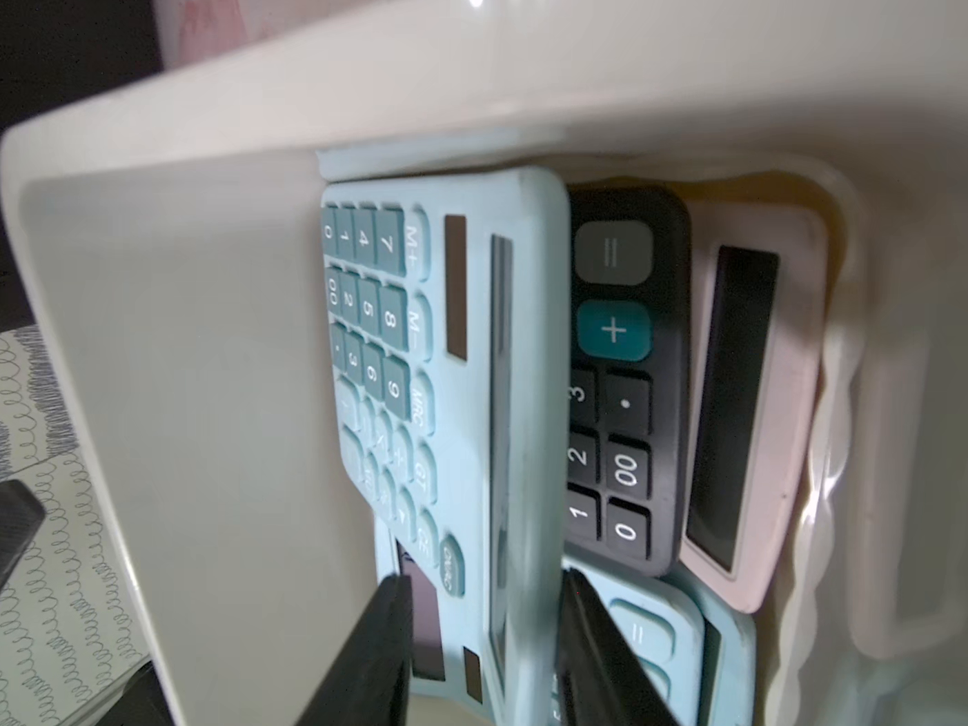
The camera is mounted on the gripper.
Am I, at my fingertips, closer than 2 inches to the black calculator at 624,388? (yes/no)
No

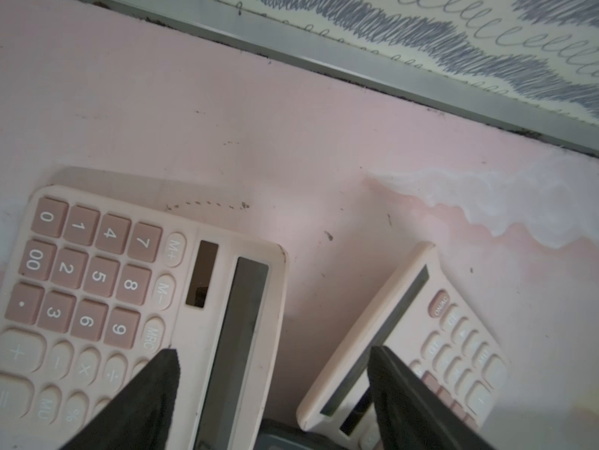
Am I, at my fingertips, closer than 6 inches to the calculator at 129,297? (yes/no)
Yes

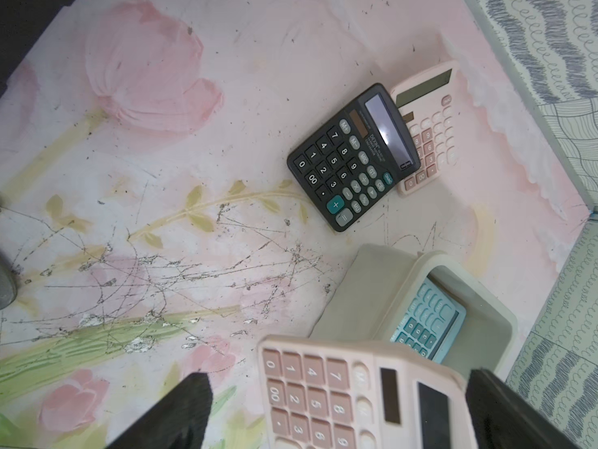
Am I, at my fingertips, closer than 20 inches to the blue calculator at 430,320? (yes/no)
Yes

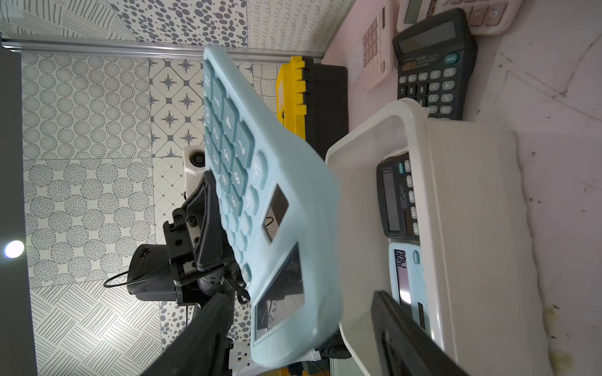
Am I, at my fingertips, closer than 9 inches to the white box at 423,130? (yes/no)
Yes

